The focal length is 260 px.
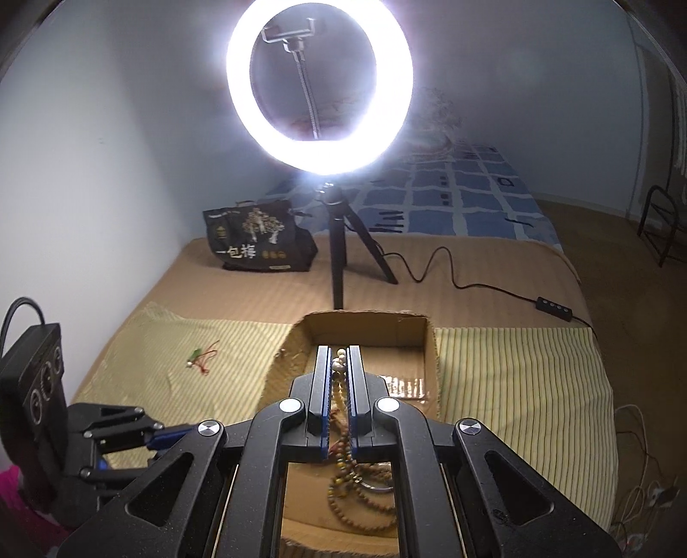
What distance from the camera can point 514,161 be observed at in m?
1.134

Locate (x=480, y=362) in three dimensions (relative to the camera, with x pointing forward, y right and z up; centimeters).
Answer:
(28.9, 17.9, -9.7)

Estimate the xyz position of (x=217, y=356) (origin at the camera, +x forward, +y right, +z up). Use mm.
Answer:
(382, -193, -115)

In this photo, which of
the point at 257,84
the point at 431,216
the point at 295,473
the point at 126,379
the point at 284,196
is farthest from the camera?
the point at 284,196

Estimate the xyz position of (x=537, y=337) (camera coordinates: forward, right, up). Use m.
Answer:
(0.286, 0.278, -0.073)

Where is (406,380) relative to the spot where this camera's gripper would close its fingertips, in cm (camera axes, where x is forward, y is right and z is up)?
(16.2, 8.0, -7.5)

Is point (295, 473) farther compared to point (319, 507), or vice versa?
point (295, 473)

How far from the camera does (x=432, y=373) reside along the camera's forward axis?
0.830 feet

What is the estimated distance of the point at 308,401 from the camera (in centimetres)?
8.4

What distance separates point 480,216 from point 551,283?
27.4 cm

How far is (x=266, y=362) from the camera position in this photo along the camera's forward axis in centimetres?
35.8

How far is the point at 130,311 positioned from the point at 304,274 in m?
0.486

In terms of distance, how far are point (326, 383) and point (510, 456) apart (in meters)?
0.069

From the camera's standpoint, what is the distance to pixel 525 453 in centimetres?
18.5

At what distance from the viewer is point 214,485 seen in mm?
50

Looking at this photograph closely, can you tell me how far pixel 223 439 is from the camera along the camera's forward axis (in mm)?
64

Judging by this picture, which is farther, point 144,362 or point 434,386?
point 144,362

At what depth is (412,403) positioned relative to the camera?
0.267 meters

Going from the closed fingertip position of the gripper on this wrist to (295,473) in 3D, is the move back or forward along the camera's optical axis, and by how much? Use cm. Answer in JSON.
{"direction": "forward", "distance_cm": 9.8}

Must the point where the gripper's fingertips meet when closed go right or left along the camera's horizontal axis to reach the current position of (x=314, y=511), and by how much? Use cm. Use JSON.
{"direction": "left", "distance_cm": 2.4}

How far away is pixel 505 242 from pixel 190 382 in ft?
2.071

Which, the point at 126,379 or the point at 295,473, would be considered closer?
the point at 295,473

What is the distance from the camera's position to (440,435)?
66mm

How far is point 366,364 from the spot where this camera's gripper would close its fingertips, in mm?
206

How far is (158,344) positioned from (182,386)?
13.7cm

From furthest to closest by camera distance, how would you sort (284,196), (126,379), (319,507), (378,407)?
1. (284,196)
2. (126,379)
3. (319,507)
4. (378,407)

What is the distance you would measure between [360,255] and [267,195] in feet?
2.106
